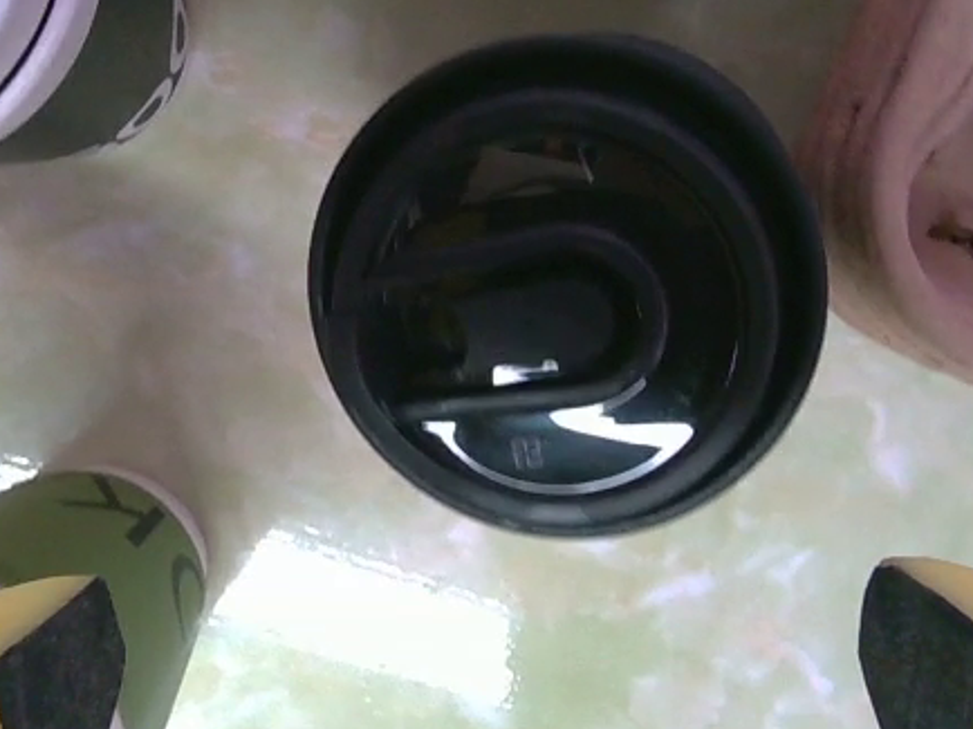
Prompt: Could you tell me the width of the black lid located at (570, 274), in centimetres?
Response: 8.3

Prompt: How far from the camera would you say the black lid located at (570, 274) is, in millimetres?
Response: 136

